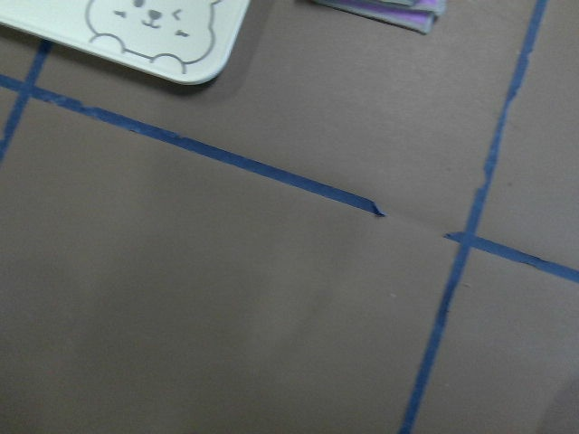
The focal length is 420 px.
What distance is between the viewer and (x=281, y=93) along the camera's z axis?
361 mm

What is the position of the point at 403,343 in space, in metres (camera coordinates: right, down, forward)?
(0.093, 0.106, 0.346)

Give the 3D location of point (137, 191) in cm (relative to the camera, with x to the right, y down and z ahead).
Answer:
(-12.7, -2.0, 34.8)

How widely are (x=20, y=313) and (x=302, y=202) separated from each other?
0.245m

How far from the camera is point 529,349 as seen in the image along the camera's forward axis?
350 millimetres

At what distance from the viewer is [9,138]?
1.140 ft

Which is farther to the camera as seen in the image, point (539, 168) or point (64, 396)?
point (539, 168)

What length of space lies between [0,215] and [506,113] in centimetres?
43.7

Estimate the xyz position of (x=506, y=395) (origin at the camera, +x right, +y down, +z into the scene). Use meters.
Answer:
(0.179, 0.149, 0.345)

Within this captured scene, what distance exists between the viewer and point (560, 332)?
35.2 centimetres

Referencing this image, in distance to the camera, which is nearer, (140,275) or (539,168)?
(140,275)

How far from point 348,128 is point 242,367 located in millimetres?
218

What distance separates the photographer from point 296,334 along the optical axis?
343 mm

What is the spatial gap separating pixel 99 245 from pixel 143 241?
35 millimetres

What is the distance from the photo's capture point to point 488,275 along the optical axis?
354 mm

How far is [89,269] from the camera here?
0.341 m

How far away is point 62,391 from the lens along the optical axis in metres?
0.331

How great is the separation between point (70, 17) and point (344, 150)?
0.261m

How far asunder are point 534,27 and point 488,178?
0.482 ft

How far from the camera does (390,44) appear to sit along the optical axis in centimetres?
36.9
